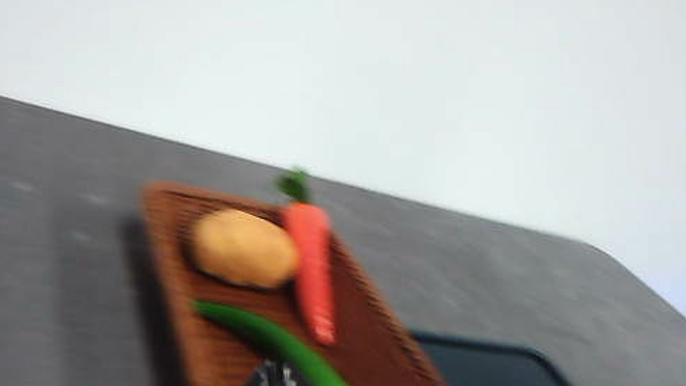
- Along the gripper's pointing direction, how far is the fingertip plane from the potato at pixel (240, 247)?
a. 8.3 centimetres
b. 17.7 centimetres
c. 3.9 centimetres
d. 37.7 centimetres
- d. 37.7 centimetres
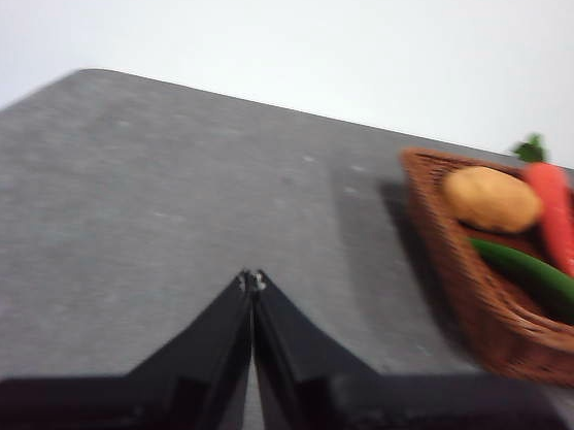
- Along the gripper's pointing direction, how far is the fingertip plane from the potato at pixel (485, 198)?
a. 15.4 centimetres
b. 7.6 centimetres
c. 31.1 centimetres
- c. 31.1 centimetres
